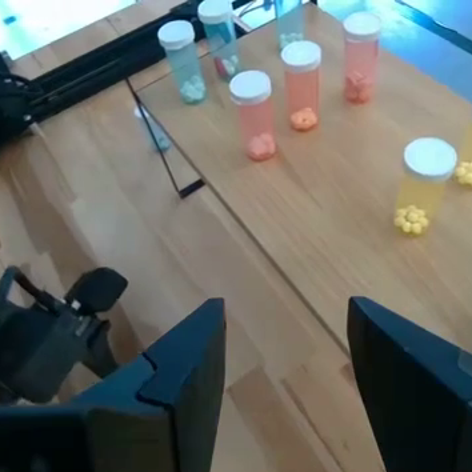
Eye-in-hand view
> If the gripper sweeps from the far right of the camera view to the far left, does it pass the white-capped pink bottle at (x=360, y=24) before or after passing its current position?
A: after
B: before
B
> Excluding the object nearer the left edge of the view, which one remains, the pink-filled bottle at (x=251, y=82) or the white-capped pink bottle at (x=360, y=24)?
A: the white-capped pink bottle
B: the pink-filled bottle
A
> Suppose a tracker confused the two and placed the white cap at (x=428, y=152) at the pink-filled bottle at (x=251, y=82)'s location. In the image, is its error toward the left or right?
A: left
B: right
A
